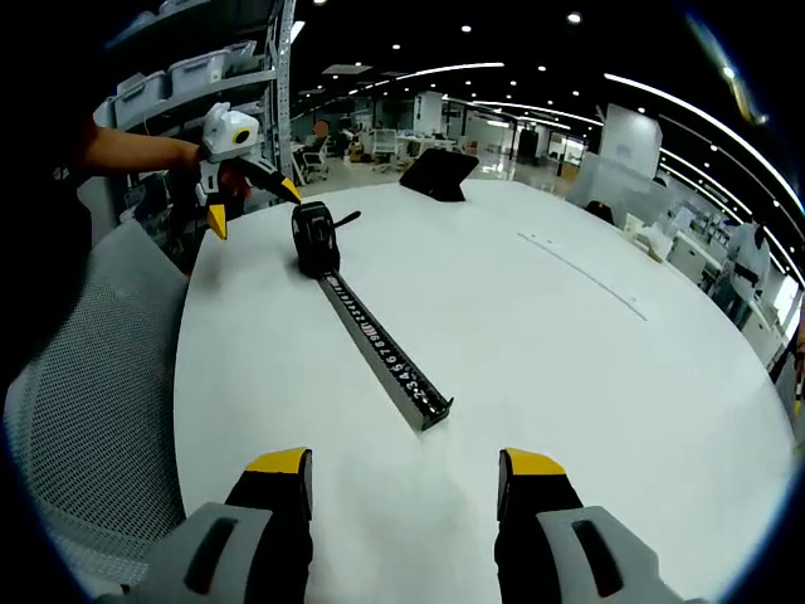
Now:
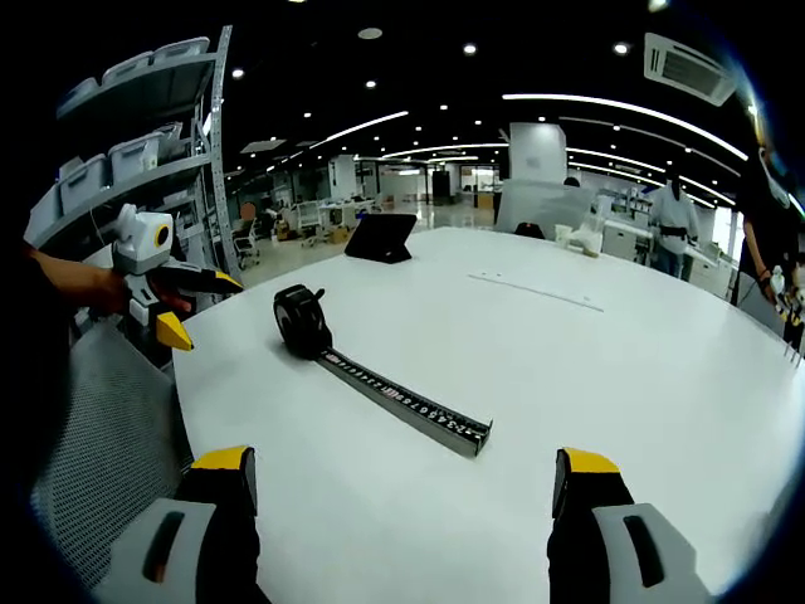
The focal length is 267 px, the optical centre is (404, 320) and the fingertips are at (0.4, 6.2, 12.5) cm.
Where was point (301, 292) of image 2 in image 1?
[316, 209]
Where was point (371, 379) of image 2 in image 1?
[358, 311]
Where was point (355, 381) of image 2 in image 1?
[342, 309]
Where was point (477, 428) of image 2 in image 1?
[435, 401]
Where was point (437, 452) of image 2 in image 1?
[387, 412]
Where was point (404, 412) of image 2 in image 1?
[372, 355]
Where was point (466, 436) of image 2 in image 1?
[419, 404]
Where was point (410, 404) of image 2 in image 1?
[381, 348]
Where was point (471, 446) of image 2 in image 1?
[420, 417]
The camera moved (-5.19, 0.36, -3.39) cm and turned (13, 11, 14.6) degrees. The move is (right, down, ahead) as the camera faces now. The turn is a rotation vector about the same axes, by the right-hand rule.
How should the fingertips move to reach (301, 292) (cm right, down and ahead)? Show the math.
Match in image 1: (316, 209)
Lens distortion: too large to triangulate
Depth by eye ≈ 31.1 cm
Right of the camera ≈ -12.8 cm
Down from the camera ≈ -3.4 cm
Offset = (right, down, depth) - fingertips = (-12.8, -3.4, 31.1) - (0.4, 6.2, 12.5) = (-13.2, -9.6, 18.6) cm
Would closing now pinch that exact spot? no
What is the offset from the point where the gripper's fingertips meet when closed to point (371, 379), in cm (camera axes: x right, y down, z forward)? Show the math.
Match in image 1: (358, 311)
Lens distortion: small
Corrected for the turn = (358, 311) rotated by (-13, -11, -14.6) degrees = (308, 393)
Disparity in x = 308 - 371 = -63 px
Pixels from centre = 308 - 404 = -96 px
Depth = (focal length · move right - pixels from centre · move ahead) / disparity = (267 · (-5.19) - (-96) · (-3.39)) / (-63) = (-1385.73 - 325.44) / (-63) = -1711.17 / (-63) = 27.2 cm
Right of the camera ≈ -3.5 cm
Down from the camera ≈ 6.2 cm
Offset = (right, down, depth) - fingertips = (-3.5, 6.2, 27.2) - (0.4, 6.2, 12.5) = (-3.9, 0.0, 14.7) cm
Would closing now pinch that exact spot? no
